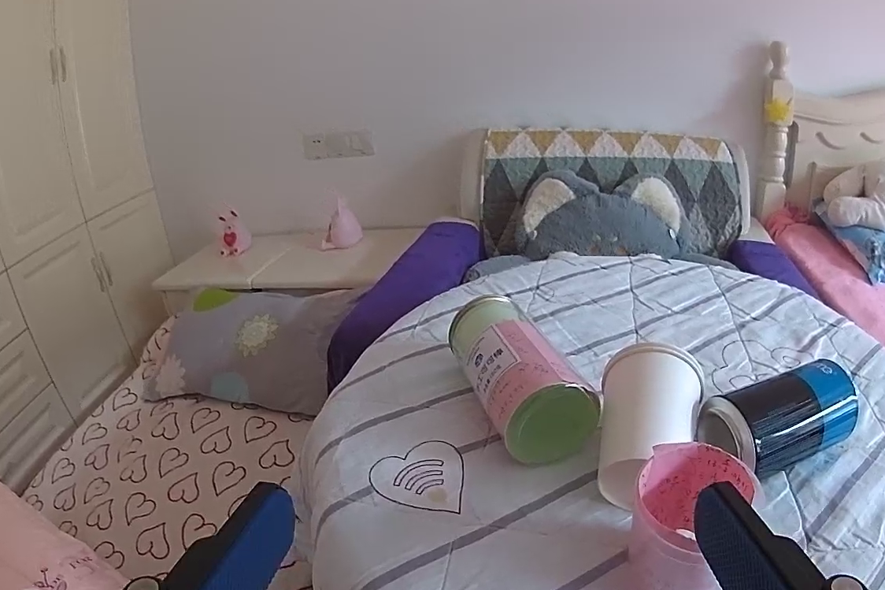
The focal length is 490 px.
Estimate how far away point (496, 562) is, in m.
0.25
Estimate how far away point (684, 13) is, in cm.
100.2
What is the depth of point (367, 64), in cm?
125.3
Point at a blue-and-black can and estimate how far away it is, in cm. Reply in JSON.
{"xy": [790, 415], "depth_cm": 26.0}
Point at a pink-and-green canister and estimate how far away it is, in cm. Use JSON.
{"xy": [522, 391], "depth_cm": 29.2}
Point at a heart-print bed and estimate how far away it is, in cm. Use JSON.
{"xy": [172, 458], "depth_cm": 92.1}
